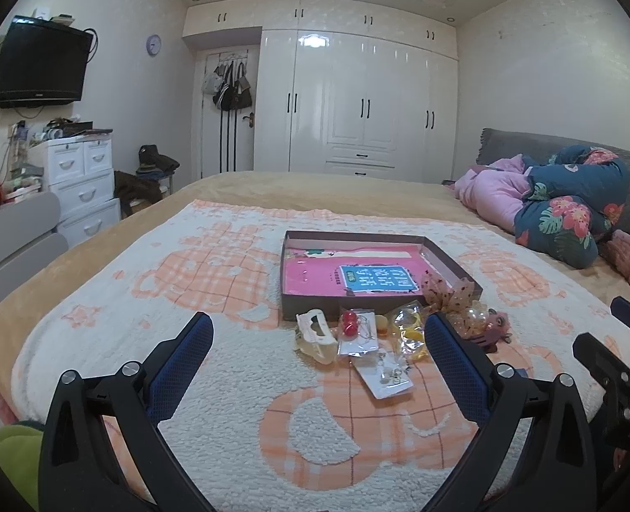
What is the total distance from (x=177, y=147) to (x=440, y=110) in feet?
10.472

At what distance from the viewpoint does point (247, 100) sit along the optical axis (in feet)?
8.956

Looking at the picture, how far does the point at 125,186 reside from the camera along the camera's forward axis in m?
1.291

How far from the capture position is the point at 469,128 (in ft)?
7.435

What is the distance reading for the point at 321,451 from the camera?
0.521 feet

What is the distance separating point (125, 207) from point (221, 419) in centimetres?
167.1

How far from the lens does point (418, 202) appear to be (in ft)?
3.627

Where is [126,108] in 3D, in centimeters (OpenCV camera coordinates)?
(-161.7, -122.6, 147.1)

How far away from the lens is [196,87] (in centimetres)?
263.9

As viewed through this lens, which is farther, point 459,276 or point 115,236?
point 115,236

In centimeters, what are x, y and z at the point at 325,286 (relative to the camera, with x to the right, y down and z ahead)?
(1.5, 4.7, 39.6)

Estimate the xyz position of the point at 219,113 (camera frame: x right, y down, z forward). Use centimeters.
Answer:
(-126.4, -185.5, 283.5)

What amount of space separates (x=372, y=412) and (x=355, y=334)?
9.0 centimetres

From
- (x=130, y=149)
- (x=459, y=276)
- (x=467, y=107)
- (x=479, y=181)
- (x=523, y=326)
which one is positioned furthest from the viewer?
(x=467, y=107)

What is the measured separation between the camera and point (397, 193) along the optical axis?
124.7 cm

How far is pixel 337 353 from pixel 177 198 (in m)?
0.902

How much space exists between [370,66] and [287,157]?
1.433 meters

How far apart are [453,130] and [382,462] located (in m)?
3.333

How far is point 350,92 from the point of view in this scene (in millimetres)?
2367

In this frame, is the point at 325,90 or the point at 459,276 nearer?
the point at 459,276

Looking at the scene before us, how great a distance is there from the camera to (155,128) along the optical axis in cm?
203.0

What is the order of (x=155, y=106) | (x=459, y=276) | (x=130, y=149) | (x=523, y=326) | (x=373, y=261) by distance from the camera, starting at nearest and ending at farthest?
(x=523, y=326) < (x=459, y=276) < (x=373, y=261) < (x=130, y=149) < (x=155, y=106)

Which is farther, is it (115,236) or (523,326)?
(115,236)
